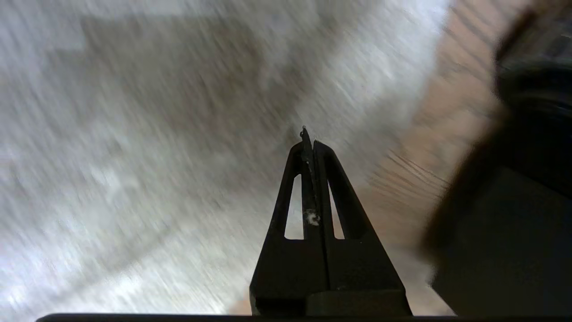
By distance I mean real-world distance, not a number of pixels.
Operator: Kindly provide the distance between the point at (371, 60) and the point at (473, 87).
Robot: roughly 120 mm
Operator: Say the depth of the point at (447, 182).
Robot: Approximately 307 mm.
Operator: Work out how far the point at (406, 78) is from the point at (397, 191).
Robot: My estimate is 114 mm.
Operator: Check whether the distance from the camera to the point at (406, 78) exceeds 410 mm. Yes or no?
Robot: no
